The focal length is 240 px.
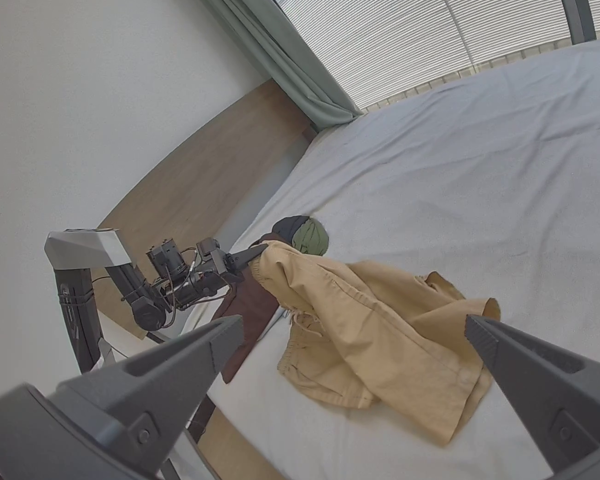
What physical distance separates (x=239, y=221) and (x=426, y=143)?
912mm

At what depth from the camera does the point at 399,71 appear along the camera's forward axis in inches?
39.02

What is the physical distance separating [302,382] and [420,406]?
23.3 centimetres

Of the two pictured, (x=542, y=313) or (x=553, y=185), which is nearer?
(x=542, y=313)

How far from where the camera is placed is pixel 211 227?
110.1 centimetres

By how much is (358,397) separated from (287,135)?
4.509 ft

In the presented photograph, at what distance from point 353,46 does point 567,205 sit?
4.160ft

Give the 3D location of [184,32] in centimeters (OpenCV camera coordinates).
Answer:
(-72.9, -110.9, 100.6)

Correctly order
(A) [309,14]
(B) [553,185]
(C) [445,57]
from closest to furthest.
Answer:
(B) [553,185], (C) [445,57], (A) [309,14]

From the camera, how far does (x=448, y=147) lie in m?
0.557

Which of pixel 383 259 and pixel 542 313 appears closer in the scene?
pixel 542 313

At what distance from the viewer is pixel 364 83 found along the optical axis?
3.753 ft

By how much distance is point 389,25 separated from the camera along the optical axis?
0.826m

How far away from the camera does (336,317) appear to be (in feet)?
1.207

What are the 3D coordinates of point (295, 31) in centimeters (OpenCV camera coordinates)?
(-7.9, -108.5, 98.3)

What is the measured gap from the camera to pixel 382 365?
312 mm

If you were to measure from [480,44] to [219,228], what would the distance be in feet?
5.066

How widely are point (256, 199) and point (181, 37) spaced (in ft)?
3.366

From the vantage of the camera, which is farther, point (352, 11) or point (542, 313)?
point (352, 11)

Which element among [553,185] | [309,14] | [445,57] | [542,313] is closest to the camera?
[542,313]

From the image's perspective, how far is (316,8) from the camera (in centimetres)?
90.8

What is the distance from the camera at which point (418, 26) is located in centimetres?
76.4

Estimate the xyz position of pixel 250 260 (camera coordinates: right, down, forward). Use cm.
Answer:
(-9.2, 3.7, 45.0)
